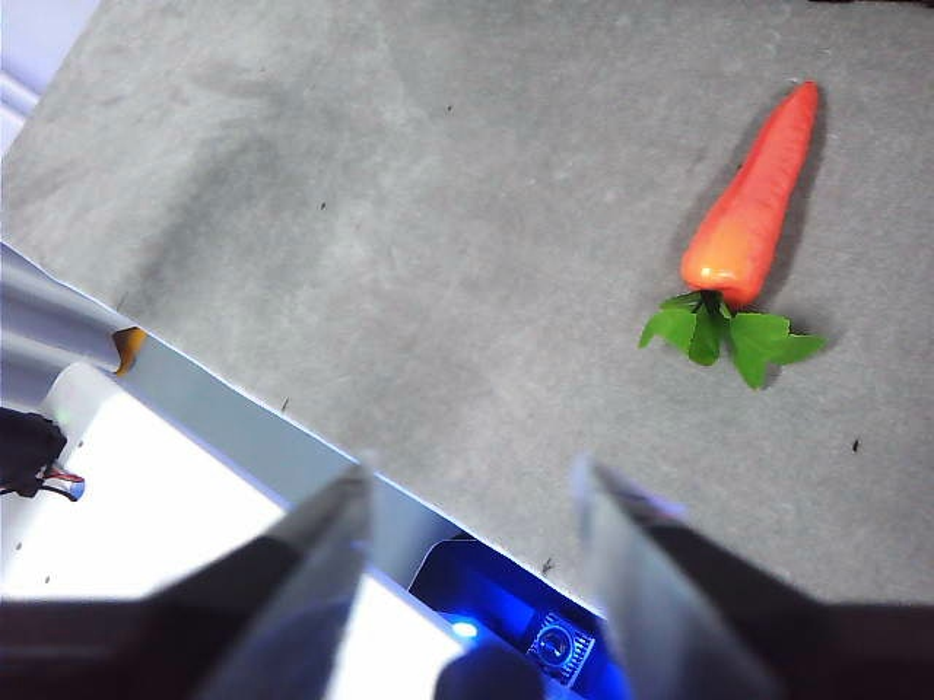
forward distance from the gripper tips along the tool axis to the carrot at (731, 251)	215 millimeters.
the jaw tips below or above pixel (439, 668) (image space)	Above.
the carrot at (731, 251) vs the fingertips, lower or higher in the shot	Higher.
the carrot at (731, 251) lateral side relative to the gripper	Right.
